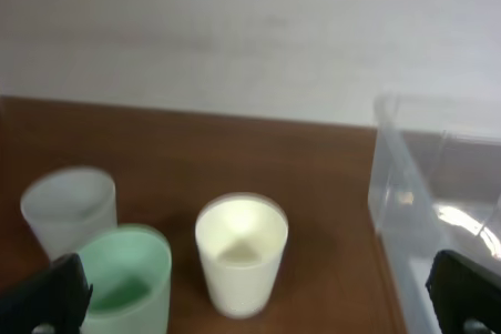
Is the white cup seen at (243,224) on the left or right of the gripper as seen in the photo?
Left
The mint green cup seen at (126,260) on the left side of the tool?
Yes
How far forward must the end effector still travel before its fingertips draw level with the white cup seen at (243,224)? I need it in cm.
20.1 cm
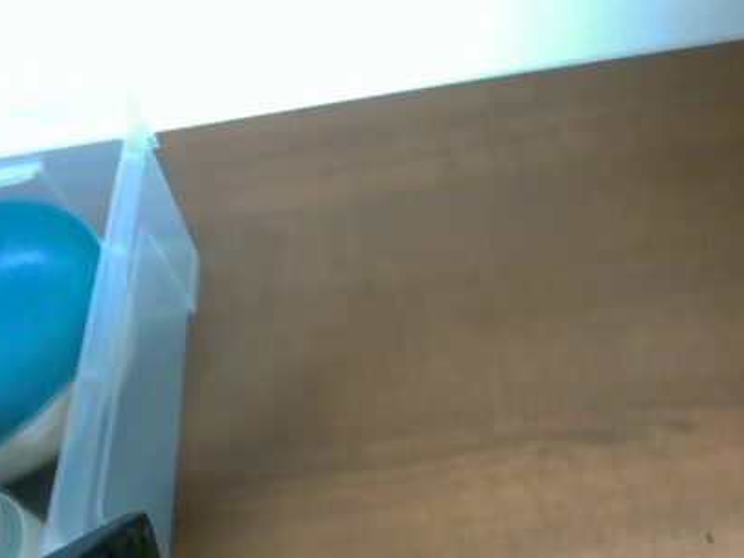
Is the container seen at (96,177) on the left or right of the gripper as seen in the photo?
Left
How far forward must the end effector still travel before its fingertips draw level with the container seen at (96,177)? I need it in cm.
35.4 cm
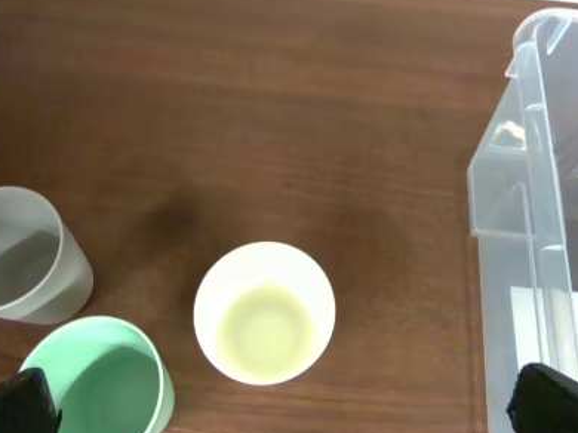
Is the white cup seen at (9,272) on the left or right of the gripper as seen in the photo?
Left
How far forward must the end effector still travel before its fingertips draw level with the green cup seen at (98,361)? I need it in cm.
16.5 cm
